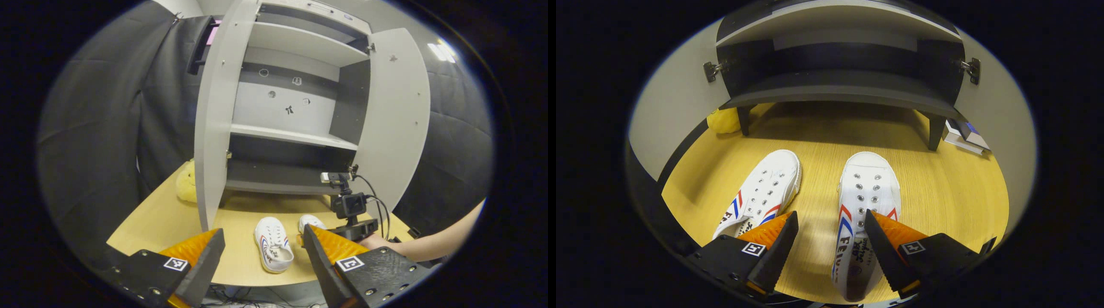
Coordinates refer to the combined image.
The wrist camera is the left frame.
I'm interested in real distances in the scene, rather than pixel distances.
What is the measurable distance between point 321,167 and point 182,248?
76.4cm

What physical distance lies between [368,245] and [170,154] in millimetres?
889

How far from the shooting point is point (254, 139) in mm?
707

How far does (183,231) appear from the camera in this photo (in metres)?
0.356

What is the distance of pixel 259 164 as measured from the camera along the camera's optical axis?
2.294ft

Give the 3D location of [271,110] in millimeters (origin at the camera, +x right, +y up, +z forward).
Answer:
(-8, 223, 660)

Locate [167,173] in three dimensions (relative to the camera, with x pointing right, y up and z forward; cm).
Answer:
(-59.8, -12.5, 70.3)

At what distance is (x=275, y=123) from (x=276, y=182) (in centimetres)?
30.3

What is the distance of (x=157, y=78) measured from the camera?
505 mm

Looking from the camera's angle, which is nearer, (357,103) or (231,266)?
(231,266)

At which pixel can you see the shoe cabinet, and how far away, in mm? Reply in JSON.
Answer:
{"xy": [293, 110], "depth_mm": 674}

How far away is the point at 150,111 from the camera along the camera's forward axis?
1.825 feet

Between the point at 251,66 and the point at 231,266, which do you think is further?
the point at 251,66

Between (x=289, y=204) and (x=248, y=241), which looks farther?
(x=289, y=204)

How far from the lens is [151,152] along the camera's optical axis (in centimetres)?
63.8

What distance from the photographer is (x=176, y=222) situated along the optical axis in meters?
0.386

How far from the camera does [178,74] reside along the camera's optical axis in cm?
53.9

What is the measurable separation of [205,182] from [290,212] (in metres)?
0.437
